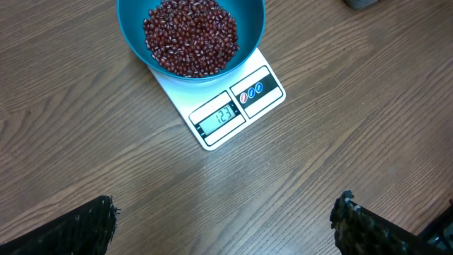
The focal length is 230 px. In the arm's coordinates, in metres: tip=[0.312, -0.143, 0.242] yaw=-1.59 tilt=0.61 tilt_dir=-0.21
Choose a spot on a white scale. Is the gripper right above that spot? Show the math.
White scale: at (272, 99)
Spot straight below the gripper: (204, 174)
Gap right in the image ~ 0.101 m
Gap up in the image ~ 0.112 m
Image right, in the arm's axes = (cos(yaw), sin(yaw)) = (cos(-1.59), sin(-1.59)) = (-0.019, -1.000)
Image up, in the arm's axes = (-sin(yaw), cos(yaw)) = (1.000, -0.019)
Move = gap right * image right + gap up * image up = 0.101 * (-0.019, -1.000) + 0.112 * (1.000, -0.019) = (0.110, -0.103) m
Target = tip + move = (0.312, -0.143) + (0.110, -0.103) = (0.422, -0.246) m
Length of the move = sqrt(0.110**2 + (-0.103)**2) = 0.151 m
Lined up (within 0.02 m)? 0.151 >= 0.02, so no
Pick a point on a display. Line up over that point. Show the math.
Display: at (215, 116)
Spot straight below the gripper: (204, 174)
Gap right in the image ~ 0.013 m
Gap up in the image ~ 0.082 m
Image right, in the arm's axes = (cos(yaw), sin(yaw)) = (cos(-1.59), sin(-1.59)) = (-0.019, -1.000)
Image up, in the arm's axes = (-sin(yaw), cos(yaw)) = (1.000, -0.019)
Move = gap right * image right + gap up * image up = 0.013 * (-0.019, -1.000) + 0.082 * (1.000, -0.019) = (0.082, -0.015) m
Target = tip + move = (0.312, -0.143) + (0.082, -0.015) = (0.394, -0.158) m
Length of the move = sqrt(0.082**2 + (-0.015)**2) = 0.083 m
Lined up to begin with (within 0.02 m)? 0.083 >= 0.02, so no
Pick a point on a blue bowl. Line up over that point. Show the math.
Blue bowl: at (131, 28)
Spot straight below the gripper: (204, 174)
Gap right in the image ~ -0.093 m
Gap up in the image ~ 0.172 m
Image right, in the arm's axes = (cos(yaw), sin(yaw)) = (cos(-1.59), sin(-1.59)) = (-0.019, -1.000)
Image up, in the arm's axes = (-sin(yaw), cos(yaw)) = (1.000, -0.019)
Move = gap right * image right + gap up * image up = -0.093 * (-0.019, -1.000) + 0.172 * (1.000, -0.019) = (0.174, 0.090) m
Target = tip + move = (0.312, -0.143) + (0.174, 0.090) = (0.486, -0.053) m
Length of the move = sqrt(0.174**2 + 0.090**2) = 0.196 m
Lined up to begin with (within 0.02 m)? 0.196 >= 0.02, so no
